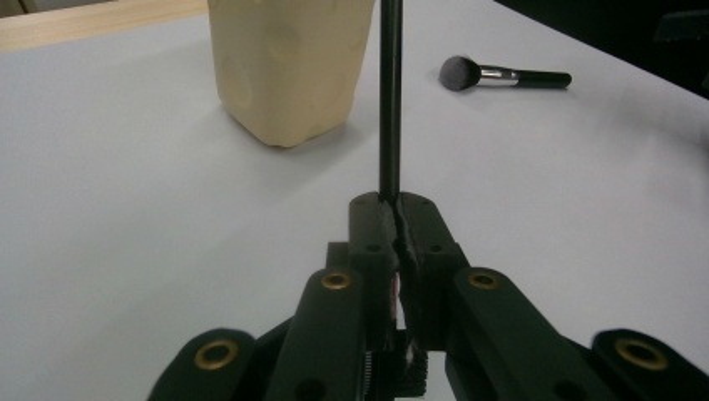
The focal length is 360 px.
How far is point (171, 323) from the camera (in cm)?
17.1
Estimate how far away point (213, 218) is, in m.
0.212
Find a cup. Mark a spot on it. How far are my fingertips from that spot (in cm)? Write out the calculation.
Where the fingertips would meet: at (386, 224), depth ≈ 11.4 cm
Cup: at (288, 62), depth ≈ 20.0 cm
Forward = object depth - fingertip depth = 20.0 - 11.4 = 8.6 cm
Right of the fingertips ≈ -4.7 cm
Down from the fingertips ≈ -8.4 cm
Total distance = √(forward² + right² + down²) = √(8.6² + (-4.7)² + (-8.4)²) = 12.9 cm
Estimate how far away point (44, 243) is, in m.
0.183
